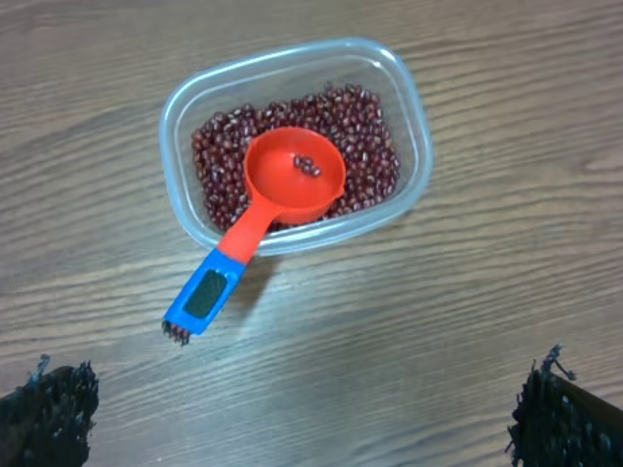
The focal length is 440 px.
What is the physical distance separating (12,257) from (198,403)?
6.88 inches

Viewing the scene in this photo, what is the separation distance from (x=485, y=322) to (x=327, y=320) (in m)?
0.12

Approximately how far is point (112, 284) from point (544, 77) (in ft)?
1.21

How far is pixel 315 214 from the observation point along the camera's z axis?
0.872 feet

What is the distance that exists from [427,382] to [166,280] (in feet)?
0.67

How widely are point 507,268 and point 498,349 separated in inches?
2.36

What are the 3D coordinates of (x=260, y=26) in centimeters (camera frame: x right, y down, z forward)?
(-4.0, -16.4, 34.4)

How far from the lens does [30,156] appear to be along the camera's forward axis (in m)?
0.33

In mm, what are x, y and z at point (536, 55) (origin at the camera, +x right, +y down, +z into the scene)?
(180, -142, 346)

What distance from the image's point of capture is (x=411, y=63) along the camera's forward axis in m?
0.34

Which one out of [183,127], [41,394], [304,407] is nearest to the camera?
[41,394]

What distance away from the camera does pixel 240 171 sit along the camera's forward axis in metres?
0.29

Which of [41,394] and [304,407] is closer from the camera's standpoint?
[41,394]

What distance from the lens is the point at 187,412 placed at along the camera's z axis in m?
0.31

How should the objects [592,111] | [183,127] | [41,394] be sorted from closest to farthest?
[41,394], [183,127], [592,111]

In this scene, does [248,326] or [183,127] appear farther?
[248,326]

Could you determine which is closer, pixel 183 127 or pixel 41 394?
pixel 41 394

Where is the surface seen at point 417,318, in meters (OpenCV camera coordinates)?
(0.078, 0.062, 0.322)

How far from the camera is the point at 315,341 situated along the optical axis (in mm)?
319

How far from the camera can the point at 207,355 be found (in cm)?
31.7

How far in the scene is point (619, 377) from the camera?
1.051ft

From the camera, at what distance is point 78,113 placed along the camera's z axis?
0.33m

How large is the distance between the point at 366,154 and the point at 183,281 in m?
0.16
